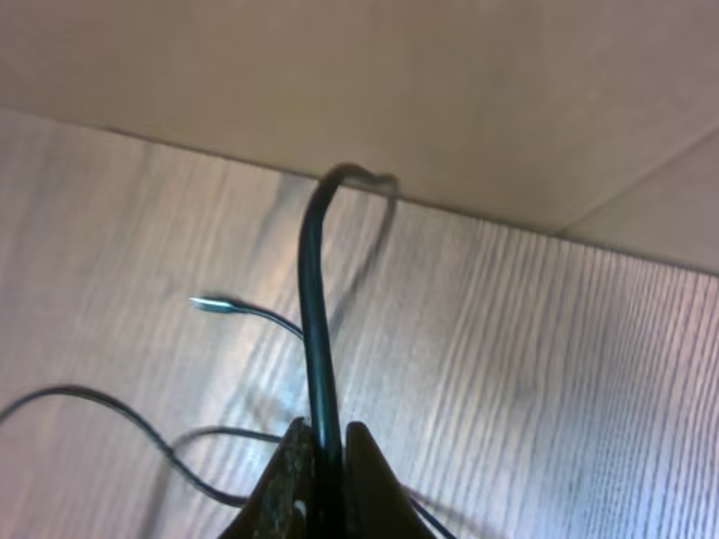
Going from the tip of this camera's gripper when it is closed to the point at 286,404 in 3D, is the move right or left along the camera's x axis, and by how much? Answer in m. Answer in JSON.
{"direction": "left", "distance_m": 0.051}

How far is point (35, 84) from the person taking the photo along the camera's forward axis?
34.6 centimetres

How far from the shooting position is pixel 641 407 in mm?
350

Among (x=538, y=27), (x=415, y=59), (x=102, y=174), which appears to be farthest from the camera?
(x=102, y=174)

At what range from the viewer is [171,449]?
0.36 metres

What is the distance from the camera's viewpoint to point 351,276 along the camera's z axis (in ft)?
1.24

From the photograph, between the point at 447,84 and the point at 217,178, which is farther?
the point at 217,178

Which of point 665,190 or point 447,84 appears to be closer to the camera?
point 447,84

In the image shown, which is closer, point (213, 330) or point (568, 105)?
point (568, 105)

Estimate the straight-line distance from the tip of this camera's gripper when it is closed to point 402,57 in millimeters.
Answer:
172

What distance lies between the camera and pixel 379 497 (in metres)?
0.06

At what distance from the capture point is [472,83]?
0.21m

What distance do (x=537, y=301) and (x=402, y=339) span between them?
10.4 centimetres

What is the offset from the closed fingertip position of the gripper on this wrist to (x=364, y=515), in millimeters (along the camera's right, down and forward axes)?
(5, -4, -35)

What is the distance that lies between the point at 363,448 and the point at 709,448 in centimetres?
37.0

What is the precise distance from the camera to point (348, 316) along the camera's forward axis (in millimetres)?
372

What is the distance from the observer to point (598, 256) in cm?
36.9

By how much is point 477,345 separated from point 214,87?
0.822ft

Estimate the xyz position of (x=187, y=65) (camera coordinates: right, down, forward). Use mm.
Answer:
(-94, -112, 262)

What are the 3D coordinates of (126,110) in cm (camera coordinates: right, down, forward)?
(-17.2, -11.8, 35.0)

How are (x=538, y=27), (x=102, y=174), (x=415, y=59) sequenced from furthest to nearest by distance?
(x=102, y=174)
(x=415, y=59)
(x=538, y=27)

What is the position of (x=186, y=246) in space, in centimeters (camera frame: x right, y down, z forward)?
(-14.1, -1.9, 38.9)

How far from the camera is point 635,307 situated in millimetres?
361

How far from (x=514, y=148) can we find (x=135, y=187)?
0.30 m

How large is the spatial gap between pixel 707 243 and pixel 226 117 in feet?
1.05

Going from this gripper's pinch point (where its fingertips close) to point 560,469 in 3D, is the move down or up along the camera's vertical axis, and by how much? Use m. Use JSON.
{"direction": "down", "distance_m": 0.106}

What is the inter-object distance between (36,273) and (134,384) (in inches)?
5.08
